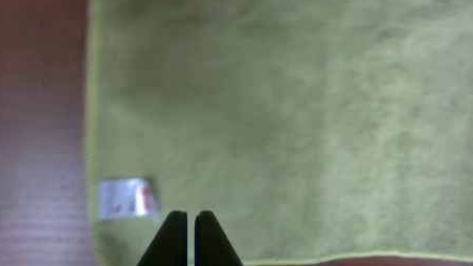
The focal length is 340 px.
the small white tag - width (meters) ... 0.032
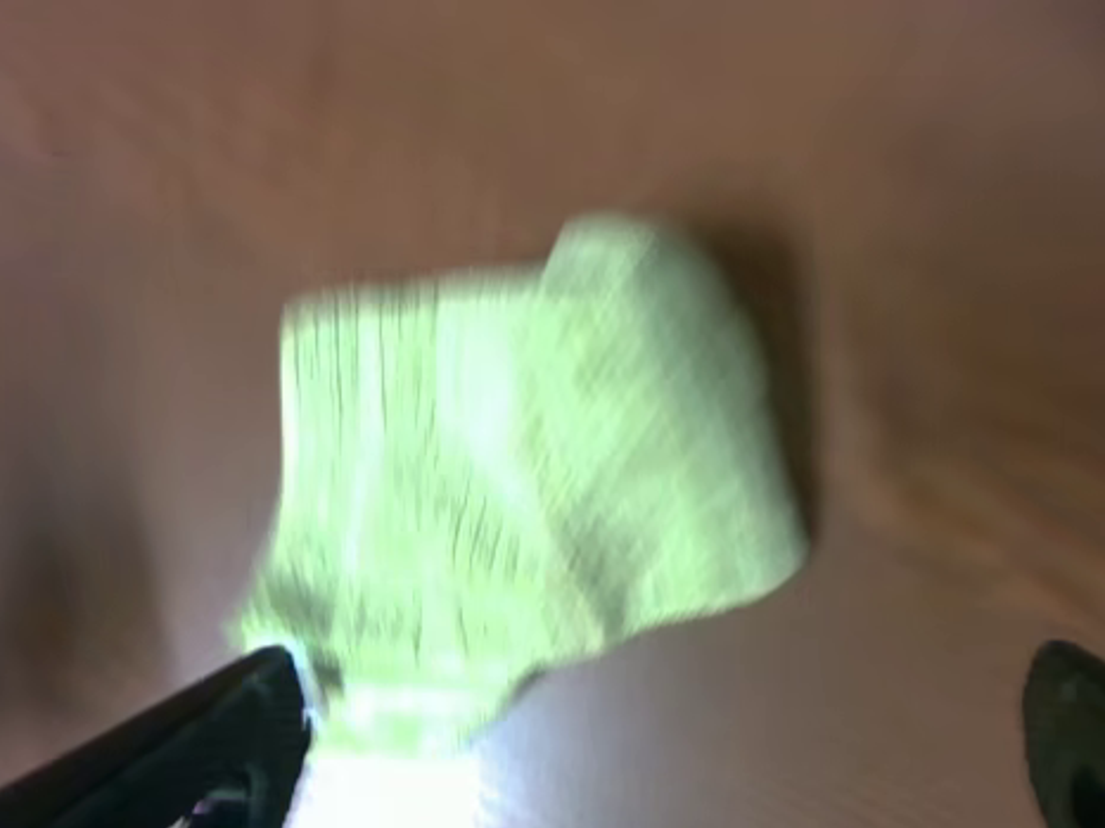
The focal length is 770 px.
the green fabric - width (meters) ... 0.189
